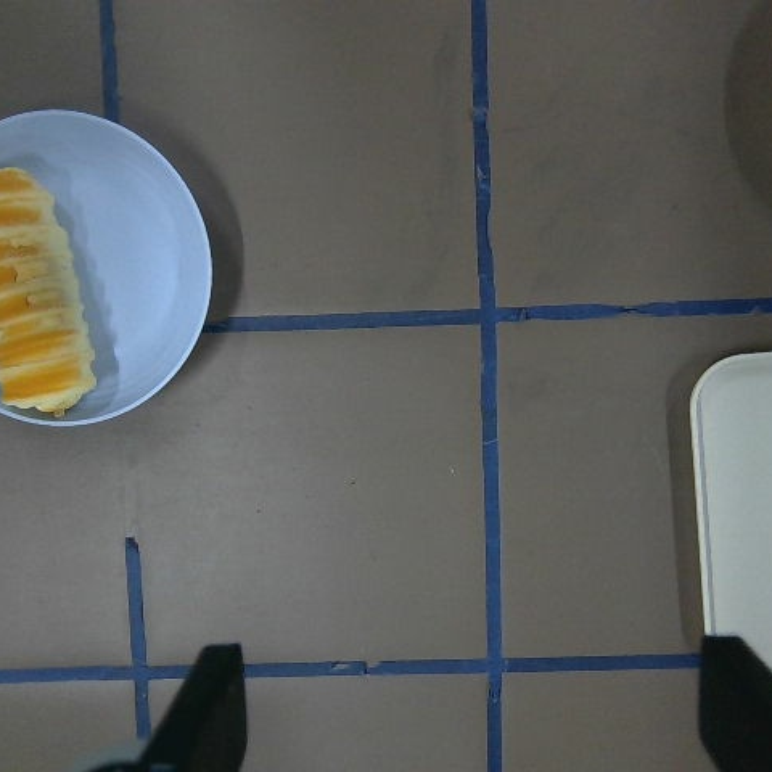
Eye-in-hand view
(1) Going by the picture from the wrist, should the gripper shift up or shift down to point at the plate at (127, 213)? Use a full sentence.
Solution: To face the plate at (127, 213) head-on, the arm should shift in its camera frame up.
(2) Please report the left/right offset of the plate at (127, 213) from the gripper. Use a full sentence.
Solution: Centering the tool tip on the plate at (127, 213) calls for a sideways translation of 7.9 in to the left.
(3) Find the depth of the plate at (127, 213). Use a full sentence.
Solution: Relative to the camera, the plate at (127, 213) sits at a depth of 19.4 in.
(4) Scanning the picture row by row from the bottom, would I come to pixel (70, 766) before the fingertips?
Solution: Yes.
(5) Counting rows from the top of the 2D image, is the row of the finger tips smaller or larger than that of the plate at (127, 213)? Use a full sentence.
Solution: The row number is larger for the finger tips.
